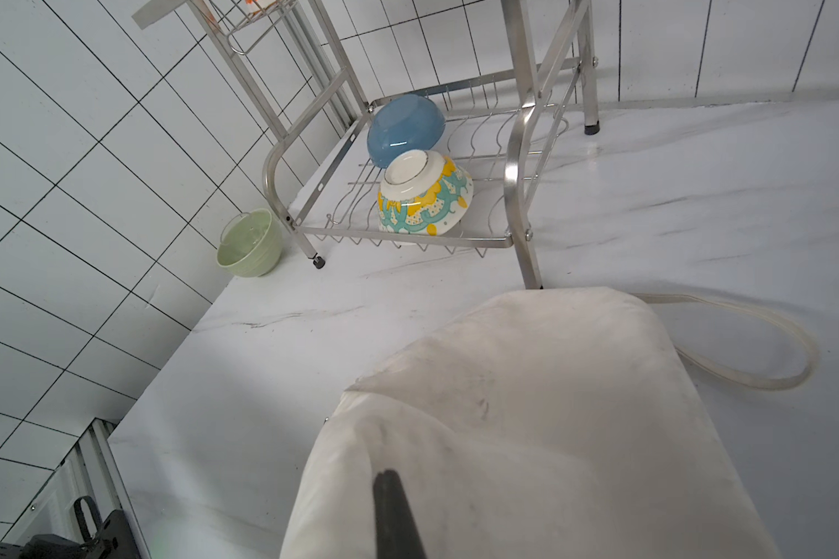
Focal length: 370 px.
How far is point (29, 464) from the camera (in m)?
0.571
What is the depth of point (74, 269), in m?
0.555
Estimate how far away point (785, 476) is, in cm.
22.6
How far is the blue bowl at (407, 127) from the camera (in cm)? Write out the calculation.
True size ≈ 10.5 cm
Edge pixels: (367, 143), (441, 111)
Apparent size = √((441 - 367)² + (143 - 111)²) = 81 px
Distance = focal length · true size / apparent size = 370 · 10.5 / 81 = 48.0 cm
